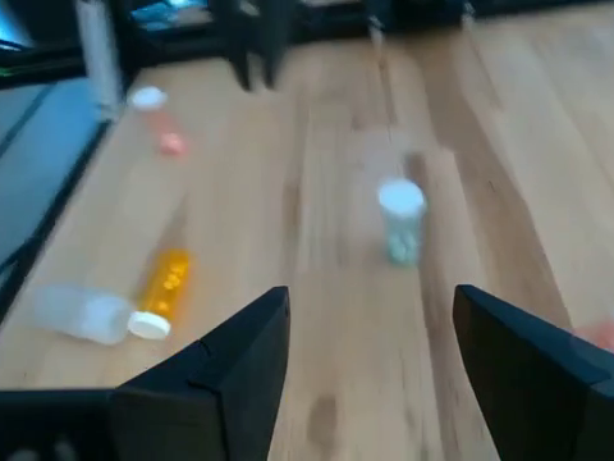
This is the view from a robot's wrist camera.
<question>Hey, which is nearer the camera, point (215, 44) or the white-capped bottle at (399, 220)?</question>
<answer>the white-capped bottle at (399, 220)</answer>
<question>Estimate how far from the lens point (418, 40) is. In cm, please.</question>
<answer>48.1 centimetres</answer>
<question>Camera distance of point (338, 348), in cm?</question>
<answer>26.2 centimetres</answer>
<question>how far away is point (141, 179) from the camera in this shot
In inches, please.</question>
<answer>16.2 inches</answer>
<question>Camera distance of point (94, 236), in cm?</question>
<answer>37.4 centimetres</answer>
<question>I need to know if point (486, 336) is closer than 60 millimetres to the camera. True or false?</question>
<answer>false</answer>
